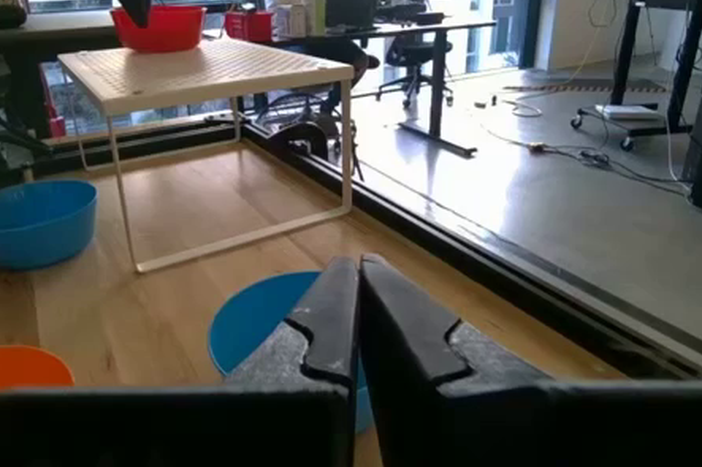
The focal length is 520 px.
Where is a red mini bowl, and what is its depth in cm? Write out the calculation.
Pixel: (170, 35)
Edge pixels: (118, 28), (202, 28)
Size in pixels = 202 - 118 = 84 px
Actual size ≈ 9.9 cm
Depth = focal length * actual size / size in pixels = 520 * 9.9 / 84 = 61.3 cm
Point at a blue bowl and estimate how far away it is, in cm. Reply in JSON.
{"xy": [37, 242], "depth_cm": 44.5}
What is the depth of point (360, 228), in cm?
51.3
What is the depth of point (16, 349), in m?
0.291
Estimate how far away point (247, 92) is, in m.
0.445
